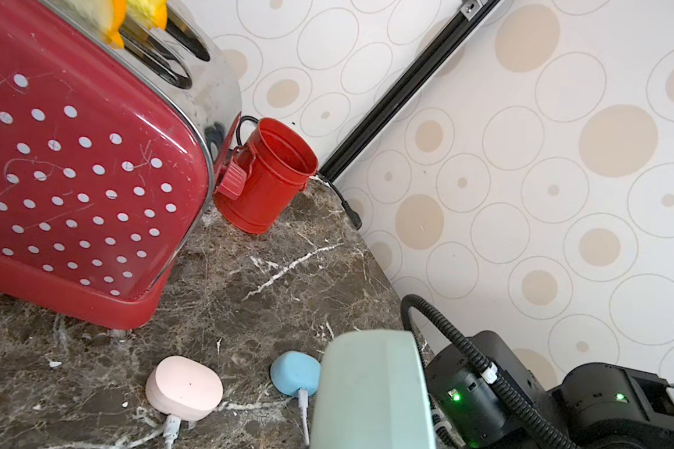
Is the claim 'the pink case located at [184, 389] is not on the right side of the photo' correct? Answer in JSON.
Answer:
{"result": "yes"}
In a left-to-right mirrored copy of this picture, which half holds the pink case located at [184, 389]: left or right? Answer in JSON.
Answer:
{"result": "right"}
